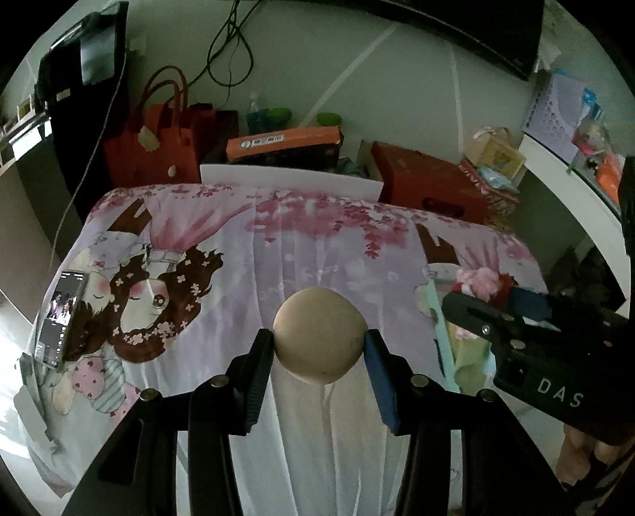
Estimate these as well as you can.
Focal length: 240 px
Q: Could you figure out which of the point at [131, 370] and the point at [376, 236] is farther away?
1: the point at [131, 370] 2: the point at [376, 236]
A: 2
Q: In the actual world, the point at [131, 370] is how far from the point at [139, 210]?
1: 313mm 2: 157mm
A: 1
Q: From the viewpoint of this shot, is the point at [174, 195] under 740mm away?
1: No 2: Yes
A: 2
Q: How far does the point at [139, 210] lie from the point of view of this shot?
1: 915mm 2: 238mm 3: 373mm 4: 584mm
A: 3
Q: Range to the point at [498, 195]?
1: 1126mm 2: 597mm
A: 2
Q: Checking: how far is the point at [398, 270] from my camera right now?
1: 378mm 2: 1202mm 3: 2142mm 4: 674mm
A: 1
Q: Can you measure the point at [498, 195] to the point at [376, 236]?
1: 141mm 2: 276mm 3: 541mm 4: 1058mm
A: 3
